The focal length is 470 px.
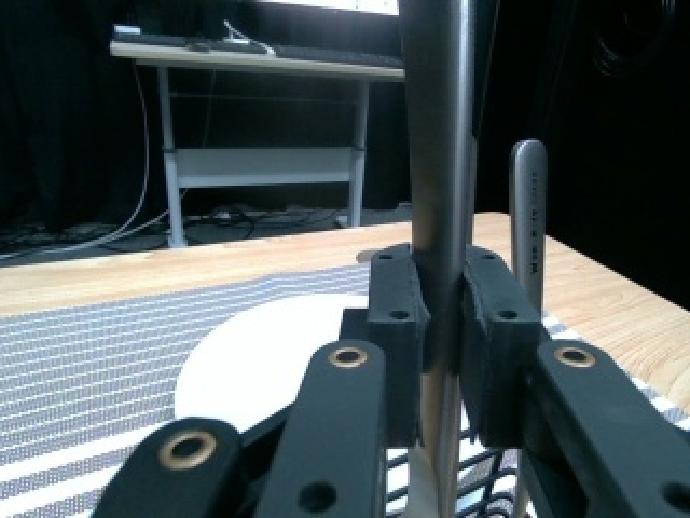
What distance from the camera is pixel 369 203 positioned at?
2373mm

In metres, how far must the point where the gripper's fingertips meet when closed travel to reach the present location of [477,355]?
0.035

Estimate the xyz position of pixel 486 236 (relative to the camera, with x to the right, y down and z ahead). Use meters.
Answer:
(0.180, -0.029, 0.580)

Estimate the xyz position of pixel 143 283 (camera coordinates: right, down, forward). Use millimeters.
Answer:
(-176, 22, 430)

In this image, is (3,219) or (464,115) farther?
(3,219)

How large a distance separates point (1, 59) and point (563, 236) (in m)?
1.928

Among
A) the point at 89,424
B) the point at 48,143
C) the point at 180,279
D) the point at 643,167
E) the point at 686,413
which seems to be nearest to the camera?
the point at 89,424

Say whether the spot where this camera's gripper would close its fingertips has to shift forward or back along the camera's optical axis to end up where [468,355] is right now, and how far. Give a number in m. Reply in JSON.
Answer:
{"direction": "back", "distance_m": 0.028}

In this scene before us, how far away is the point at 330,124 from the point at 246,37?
18.55 inches

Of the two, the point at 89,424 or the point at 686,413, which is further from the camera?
the point at 686,413

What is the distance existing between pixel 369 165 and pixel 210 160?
31.48 inches

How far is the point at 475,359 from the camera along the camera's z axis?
0.262 feet

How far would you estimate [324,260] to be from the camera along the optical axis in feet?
1.609

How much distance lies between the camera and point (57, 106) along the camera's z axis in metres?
1.723

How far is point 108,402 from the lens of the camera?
0.992 feet

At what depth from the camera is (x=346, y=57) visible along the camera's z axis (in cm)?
150.6

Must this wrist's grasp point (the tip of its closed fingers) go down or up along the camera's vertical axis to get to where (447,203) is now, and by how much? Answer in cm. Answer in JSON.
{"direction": "up", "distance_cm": 1.8}

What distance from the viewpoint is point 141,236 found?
6.217 ft

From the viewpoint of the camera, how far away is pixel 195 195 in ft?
6.863

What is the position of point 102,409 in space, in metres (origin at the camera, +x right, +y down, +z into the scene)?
(-0.147, 0.091, 0.297)

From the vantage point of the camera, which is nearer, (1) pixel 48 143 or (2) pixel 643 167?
(2) pixel 643 167

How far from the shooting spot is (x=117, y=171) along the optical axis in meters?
1.874

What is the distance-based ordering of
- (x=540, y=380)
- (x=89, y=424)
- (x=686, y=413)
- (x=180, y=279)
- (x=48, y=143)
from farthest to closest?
1. (x=48, y=143)
2. (x=180, y=279)
3. (x=686, y=413)
4. (x=89, y=424)
5. (x=540, y=380)

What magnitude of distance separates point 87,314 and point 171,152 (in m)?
1.407

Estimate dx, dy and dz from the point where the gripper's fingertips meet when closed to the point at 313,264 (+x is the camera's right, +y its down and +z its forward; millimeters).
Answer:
(-50, -2, 370)

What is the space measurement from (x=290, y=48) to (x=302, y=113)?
1.555 ft

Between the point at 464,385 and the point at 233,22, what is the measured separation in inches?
76.28
